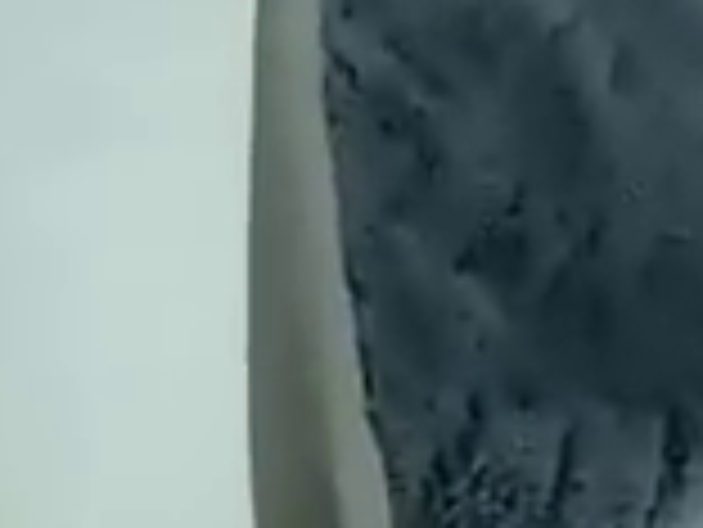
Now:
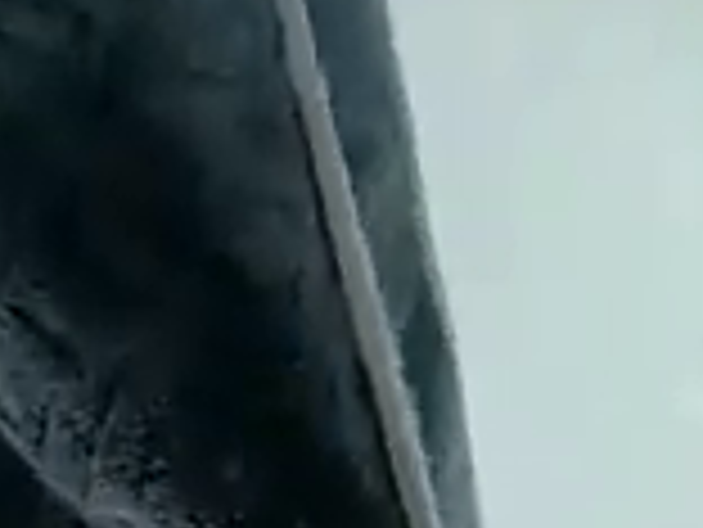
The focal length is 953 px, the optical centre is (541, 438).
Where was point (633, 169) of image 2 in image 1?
out of view
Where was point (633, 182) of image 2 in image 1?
out of view
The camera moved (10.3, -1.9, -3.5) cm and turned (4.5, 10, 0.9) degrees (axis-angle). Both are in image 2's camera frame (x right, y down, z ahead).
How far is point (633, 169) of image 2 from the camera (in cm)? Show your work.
Same point in image 1: out of view, so can't triangulate
Estimated depth: about 51.9 cm
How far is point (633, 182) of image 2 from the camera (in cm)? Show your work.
Same point in image 1: out of view, so can't triangulate
Estimated depth: about 51.2 cm
